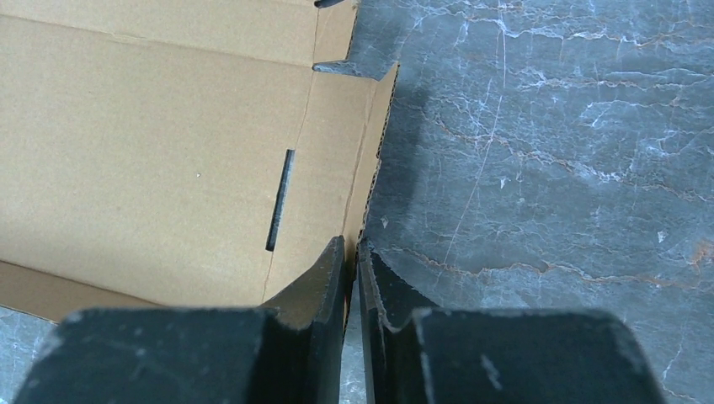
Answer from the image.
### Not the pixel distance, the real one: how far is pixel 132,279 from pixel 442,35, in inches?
7.6 inches.

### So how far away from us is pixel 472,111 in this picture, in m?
0.169 meters.

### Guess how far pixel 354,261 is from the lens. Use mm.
132 millimeters.

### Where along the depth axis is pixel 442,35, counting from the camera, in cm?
17.1 centimeters.

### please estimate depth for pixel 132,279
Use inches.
7.1 inches.

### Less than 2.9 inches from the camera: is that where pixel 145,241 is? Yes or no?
No.

